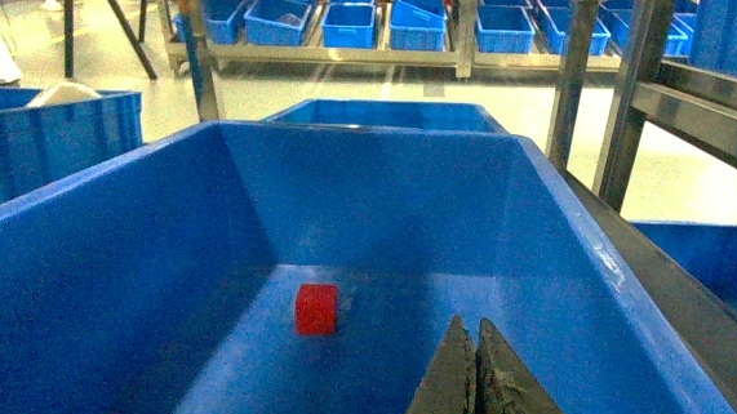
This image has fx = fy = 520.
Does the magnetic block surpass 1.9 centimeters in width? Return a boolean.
true
